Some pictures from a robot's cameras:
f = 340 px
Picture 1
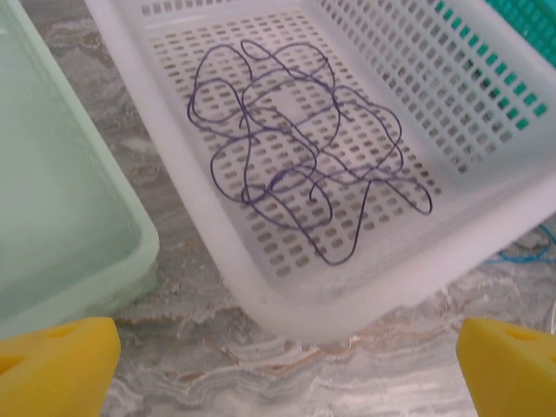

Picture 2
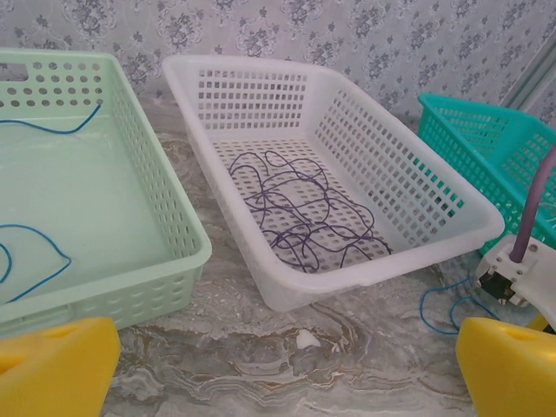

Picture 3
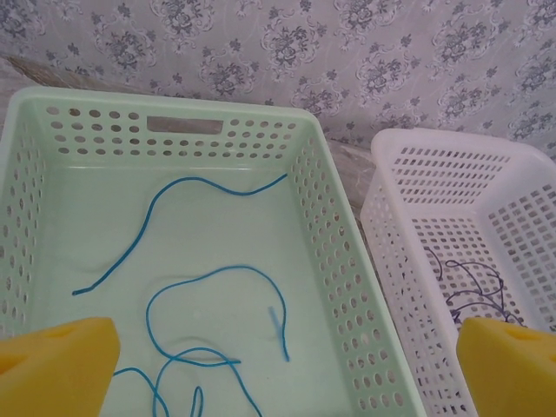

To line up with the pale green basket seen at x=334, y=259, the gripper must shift right.
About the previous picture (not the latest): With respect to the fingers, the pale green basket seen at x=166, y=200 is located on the left.
